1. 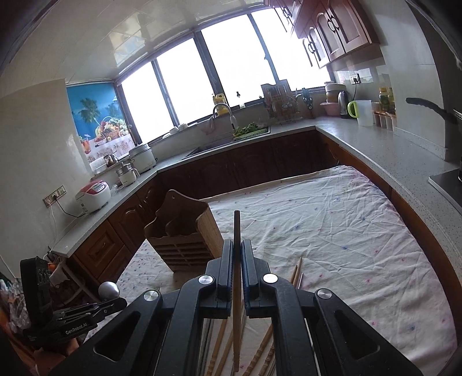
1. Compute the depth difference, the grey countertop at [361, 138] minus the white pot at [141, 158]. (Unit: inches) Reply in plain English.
Approximately -43.6 inches.
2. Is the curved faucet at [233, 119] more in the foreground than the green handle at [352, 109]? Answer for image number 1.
no
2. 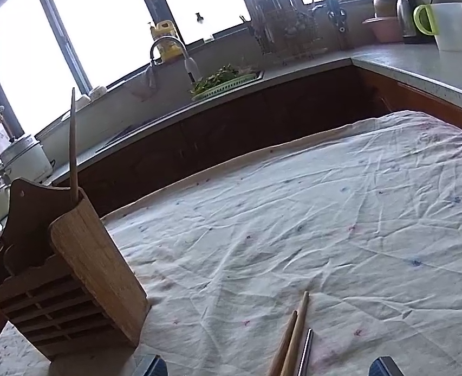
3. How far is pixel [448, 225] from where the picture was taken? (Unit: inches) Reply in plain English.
Roughly 10.1 inches.
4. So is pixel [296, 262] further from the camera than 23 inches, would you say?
no
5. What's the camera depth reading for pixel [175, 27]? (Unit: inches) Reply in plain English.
70.3 inches from the camera.
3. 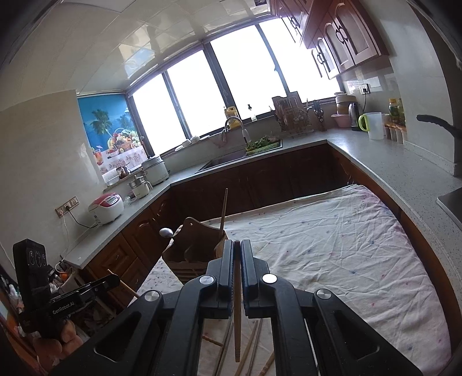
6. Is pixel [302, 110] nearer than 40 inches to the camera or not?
no
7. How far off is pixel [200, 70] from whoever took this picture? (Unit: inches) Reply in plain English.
Maybe 68.3 inches.
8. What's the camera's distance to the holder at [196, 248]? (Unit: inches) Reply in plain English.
Around 14.8 inches.
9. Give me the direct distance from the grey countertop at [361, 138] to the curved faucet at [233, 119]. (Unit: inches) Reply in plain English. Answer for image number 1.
About 49.4 inches apart.
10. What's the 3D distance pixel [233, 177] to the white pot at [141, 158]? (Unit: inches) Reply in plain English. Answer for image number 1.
I get 42.4 inches.
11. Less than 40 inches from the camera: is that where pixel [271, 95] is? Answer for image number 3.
no
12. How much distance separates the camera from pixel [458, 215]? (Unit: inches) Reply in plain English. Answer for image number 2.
Close to 10.2 inches.
